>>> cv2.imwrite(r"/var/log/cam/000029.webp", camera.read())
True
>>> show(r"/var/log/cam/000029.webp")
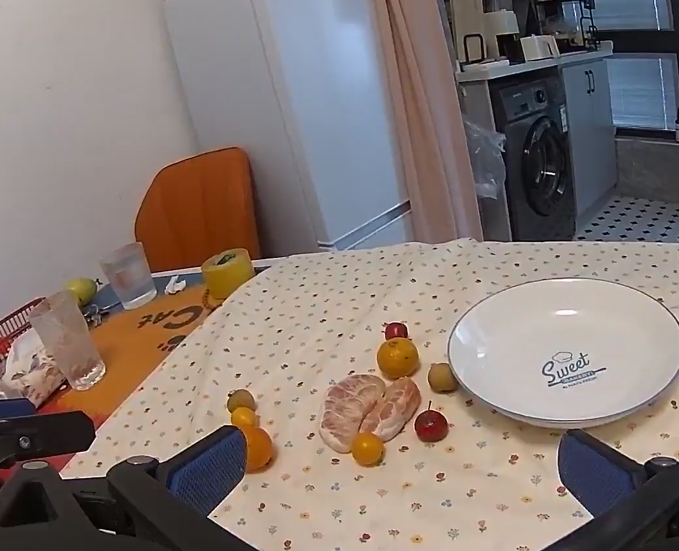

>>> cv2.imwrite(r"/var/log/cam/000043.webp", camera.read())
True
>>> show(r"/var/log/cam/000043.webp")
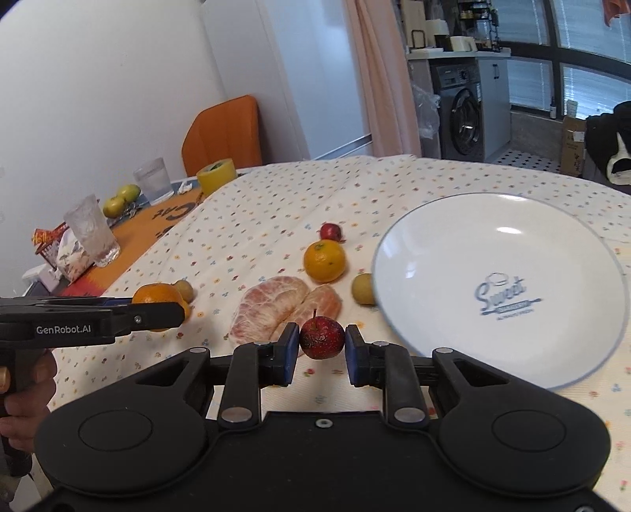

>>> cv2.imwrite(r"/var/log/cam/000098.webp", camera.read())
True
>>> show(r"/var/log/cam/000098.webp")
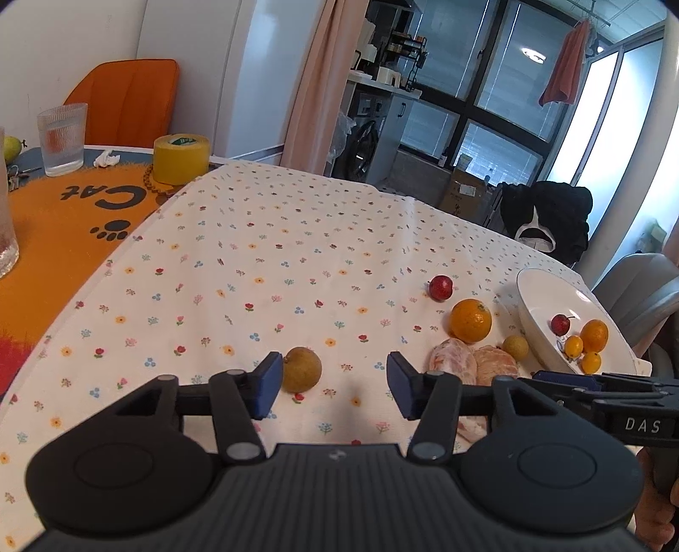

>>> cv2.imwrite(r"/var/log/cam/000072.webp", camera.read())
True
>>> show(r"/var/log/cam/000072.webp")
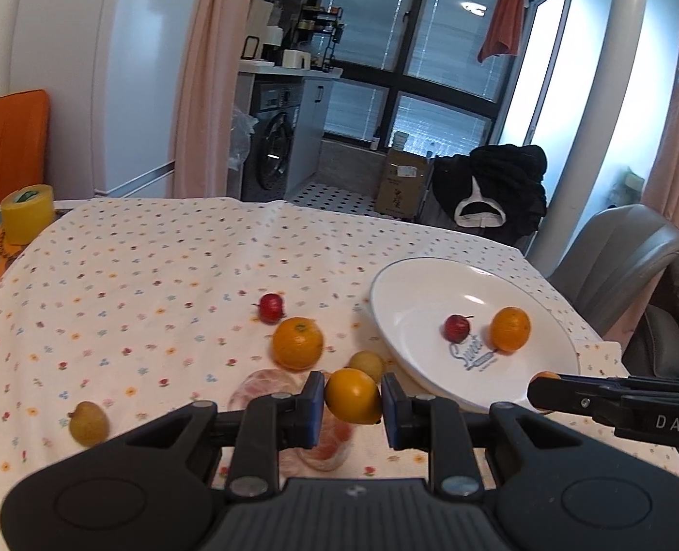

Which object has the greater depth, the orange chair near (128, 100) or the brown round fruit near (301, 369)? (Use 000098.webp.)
The orange chair
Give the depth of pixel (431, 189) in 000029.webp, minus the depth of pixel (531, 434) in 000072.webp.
1.36 metres
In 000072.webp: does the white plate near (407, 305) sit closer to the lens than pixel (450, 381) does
No
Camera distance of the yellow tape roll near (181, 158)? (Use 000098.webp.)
Approx. 0.34 metres
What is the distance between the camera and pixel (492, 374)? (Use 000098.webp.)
Approx. 0.22 metres
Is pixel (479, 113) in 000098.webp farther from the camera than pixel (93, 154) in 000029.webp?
Yes
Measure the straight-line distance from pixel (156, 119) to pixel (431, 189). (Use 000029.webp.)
Approx. 0.91 metres
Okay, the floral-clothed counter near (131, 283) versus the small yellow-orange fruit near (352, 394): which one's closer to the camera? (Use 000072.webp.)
The small yellow-orange fruit
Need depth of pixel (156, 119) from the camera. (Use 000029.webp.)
Approx. 1.44 metres
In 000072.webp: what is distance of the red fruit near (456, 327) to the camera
Approx. 0.31 metres
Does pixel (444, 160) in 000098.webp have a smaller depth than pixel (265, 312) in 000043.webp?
No
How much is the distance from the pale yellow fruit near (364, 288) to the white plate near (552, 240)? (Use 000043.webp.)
Approx. 0.18 metres
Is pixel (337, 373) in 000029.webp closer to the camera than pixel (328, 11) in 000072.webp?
Yes
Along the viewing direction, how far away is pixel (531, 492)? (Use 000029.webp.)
Approx. 0.29 metres
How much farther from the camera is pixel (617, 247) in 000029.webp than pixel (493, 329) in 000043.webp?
0.38 metres
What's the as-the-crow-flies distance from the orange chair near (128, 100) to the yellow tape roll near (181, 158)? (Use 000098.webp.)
Approx. 0.70 metres
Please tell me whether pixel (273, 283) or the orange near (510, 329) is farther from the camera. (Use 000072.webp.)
Pixel (273, 283)
